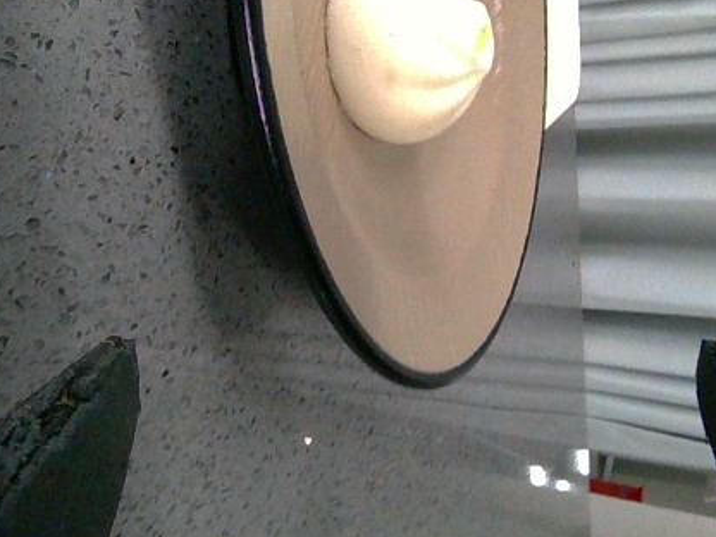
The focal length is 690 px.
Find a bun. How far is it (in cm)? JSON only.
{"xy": [405, 37], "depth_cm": 17.4}
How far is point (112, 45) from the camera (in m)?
0.150
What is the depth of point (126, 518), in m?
0.156
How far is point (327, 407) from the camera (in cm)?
23.7
